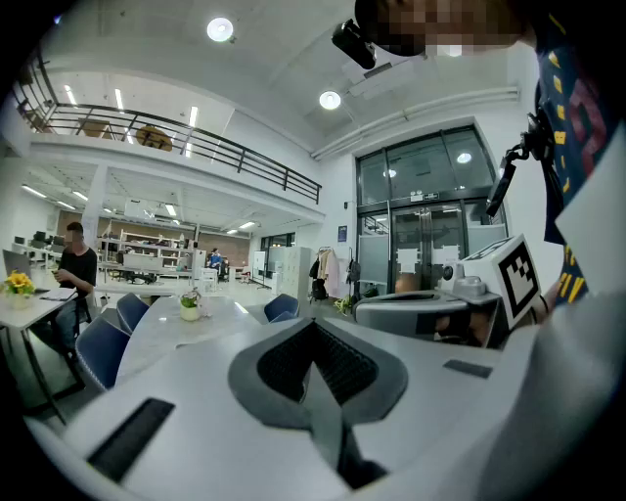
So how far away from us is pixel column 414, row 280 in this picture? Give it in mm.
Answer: 2959 mm
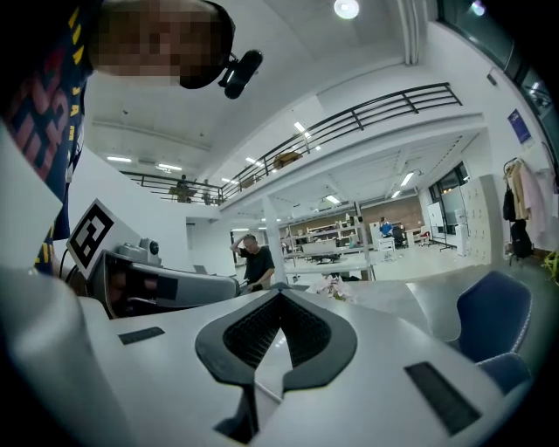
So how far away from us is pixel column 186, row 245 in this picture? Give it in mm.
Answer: 2472 mm
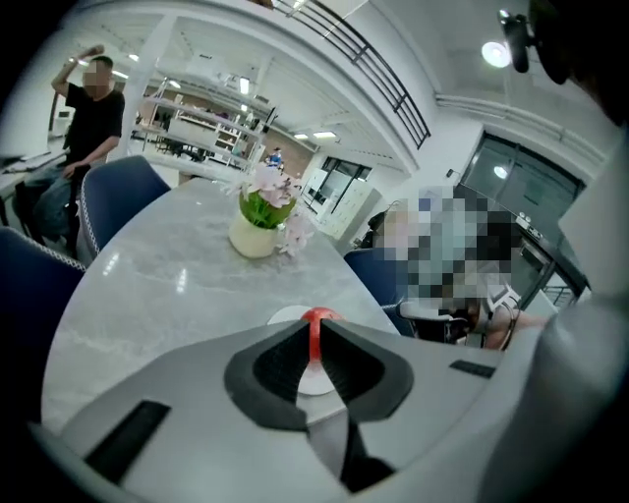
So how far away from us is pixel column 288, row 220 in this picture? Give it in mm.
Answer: 317 mm
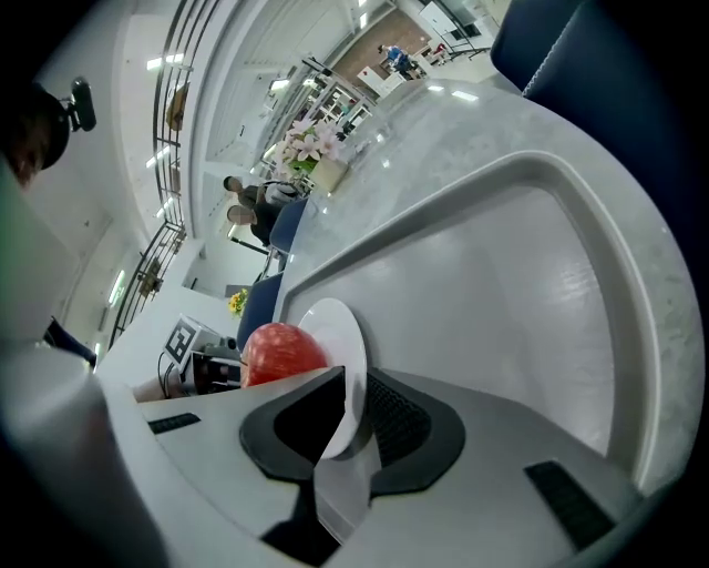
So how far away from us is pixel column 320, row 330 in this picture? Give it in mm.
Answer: 170 mm
